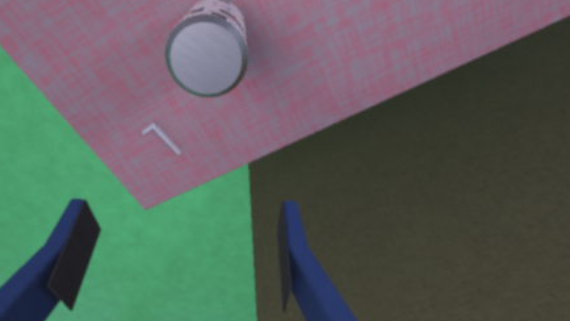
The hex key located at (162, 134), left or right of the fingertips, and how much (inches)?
Estimate: 2.8 in to the left.
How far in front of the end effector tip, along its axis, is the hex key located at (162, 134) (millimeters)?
Approx. 205 mm.
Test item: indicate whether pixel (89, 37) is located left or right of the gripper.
That's left.
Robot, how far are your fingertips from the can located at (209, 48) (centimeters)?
About 11.5 cm.
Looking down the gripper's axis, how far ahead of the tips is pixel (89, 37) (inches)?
I'd say 9.3 in.
